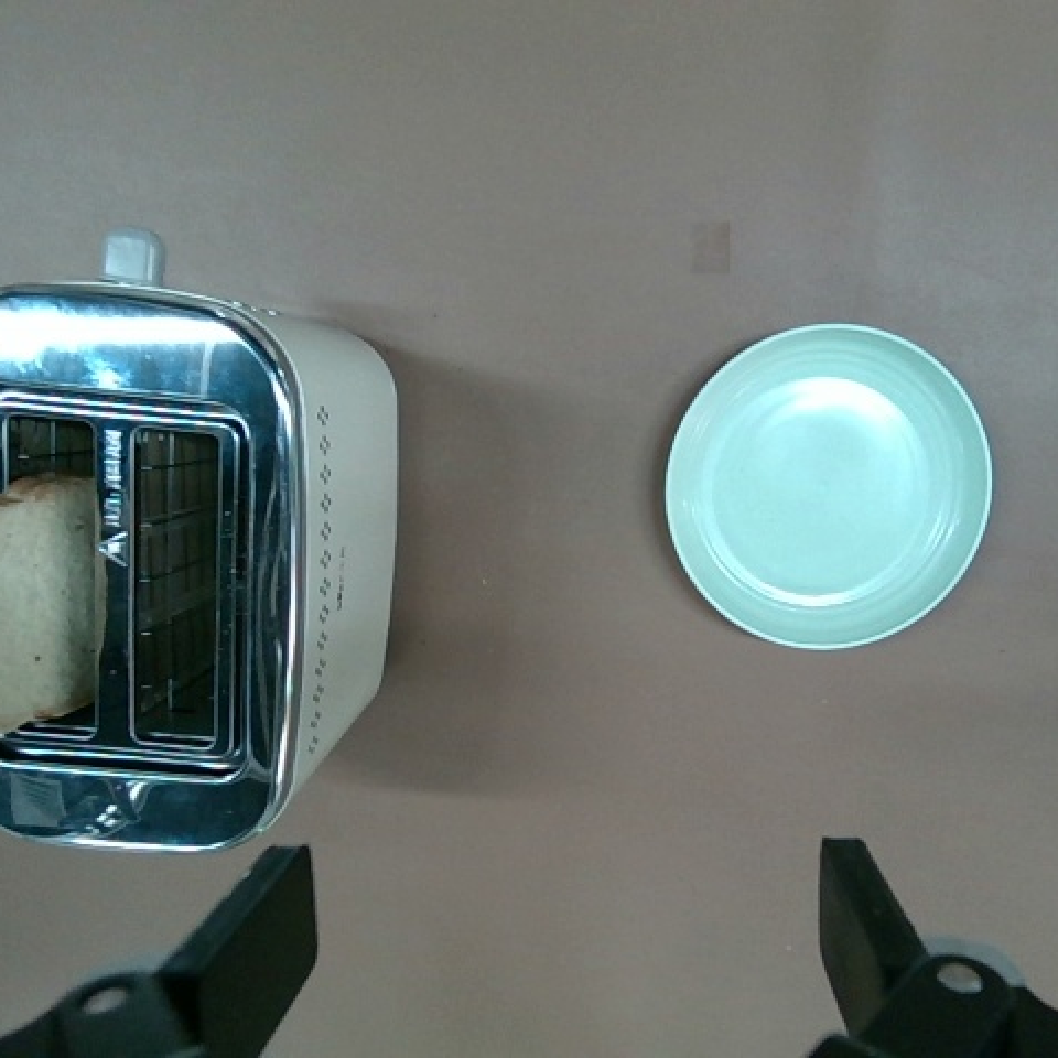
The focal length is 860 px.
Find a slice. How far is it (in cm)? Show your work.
Location: (9, 596)
Opposite edges: (8, 492), (8, 730)
Size in pixels = 730 − 492 = 238 px
Actual size ≈ 9.7 cm
Distance from the camera = focal length × actual size / size in pixels = 860 × 9.7 / 238 = 35.1 cm
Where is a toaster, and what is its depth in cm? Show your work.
Location: (230, 428)
Opposite edges: (164, 287), (164, 849)
Size in pixels = 849 − 287 = 562 px
Actual size ≈ 24.6 cm
Distance from the camera = focal length × actual size / size in pixels = 860 × 24.6 / 562 = 37.6 cm
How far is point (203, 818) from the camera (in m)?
0.381
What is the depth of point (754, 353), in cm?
50.6
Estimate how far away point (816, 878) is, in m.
0.587
